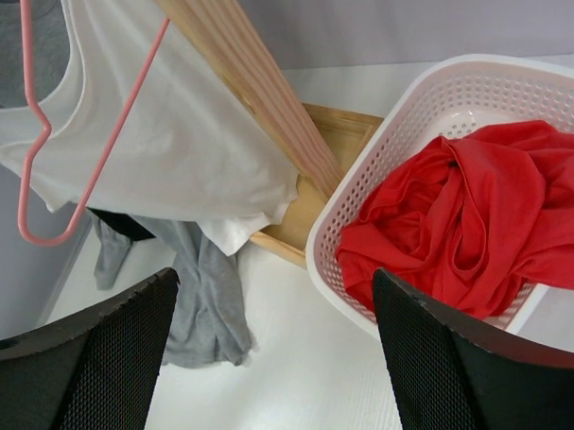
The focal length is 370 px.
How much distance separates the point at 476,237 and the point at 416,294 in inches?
12.00

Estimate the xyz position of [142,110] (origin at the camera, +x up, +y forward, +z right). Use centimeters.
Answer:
(10.5, 37.0, -14.5)

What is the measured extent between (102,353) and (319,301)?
449 millimetres

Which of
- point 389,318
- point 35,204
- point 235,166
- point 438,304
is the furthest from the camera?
point 35,204

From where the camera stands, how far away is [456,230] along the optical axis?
0.387 m

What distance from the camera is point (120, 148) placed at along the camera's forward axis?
1.208ft

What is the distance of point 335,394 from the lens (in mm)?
459

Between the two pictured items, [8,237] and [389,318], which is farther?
[8,237]

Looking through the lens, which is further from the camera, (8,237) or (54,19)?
(8,237)

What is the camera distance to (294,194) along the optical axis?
58.9 cm

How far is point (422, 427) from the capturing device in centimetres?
9.6

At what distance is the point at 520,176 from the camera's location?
1.250 ft

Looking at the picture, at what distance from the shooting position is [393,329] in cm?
12.0

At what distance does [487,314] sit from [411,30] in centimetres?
41.2

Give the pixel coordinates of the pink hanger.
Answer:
[27,68]

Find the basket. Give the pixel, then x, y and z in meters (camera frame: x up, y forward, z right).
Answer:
(355, 209), at (0.007, 0.495, 0.090)

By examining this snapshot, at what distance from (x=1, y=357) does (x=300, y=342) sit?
1.552 ft

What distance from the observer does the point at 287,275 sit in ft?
1.813

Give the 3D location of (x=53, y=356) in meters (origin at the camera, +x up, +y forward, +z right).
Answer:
(-0.026, 0.066, -0.043)
